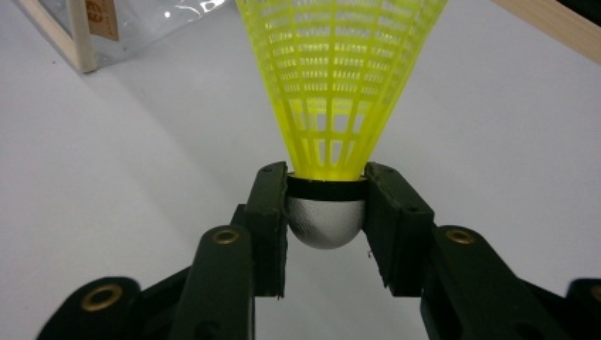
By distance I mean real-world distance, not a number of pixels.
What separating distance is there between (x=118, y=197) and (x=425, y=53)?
0.832 ft

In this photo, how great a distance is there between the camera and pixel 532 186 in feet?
0.695

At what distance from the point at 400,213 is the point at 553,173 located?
0.700 feet

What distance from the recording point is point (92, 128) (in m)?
0.205

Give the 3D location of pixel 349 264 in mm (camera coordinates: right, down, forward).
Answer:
(30, 55, 181)

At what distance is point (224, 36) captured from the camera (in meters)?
0.247

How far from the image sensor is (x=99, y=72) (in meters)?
0.223

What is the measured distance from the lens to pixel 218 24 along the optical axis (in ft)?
0.825

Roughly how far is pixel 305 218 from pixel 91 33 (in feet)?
0.696

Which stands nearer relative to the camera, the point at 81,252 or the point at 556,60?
the point at 81,252

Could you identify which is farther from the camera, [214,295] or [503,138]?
[503,138]

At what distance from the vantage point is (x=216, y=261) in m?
0.061

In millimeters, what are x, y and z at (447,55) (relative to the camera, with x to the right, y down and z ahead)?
(123, -96, 255)

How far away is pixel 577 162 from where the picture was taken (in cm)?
22.2

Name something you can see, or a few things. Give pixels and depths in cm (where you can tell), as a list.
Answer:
- small brown tag (99, 19): 19.9 cm
- skirt (340, 78)
- silver-grey cork (326, 221): 8.6 cm

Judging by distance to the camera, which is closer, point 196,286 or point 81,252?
point 196,286

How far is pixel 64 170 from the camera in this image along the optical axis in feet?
0.627

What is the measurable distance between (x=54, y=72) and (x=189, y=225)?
15.7cm
